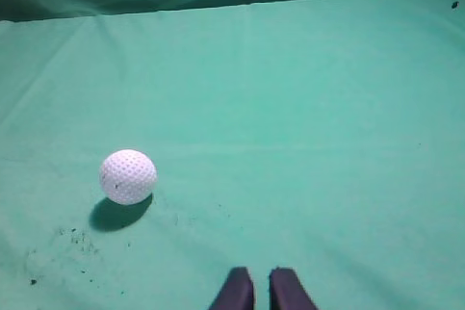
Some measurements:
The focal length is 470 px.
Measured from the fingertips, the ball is 220mm away.
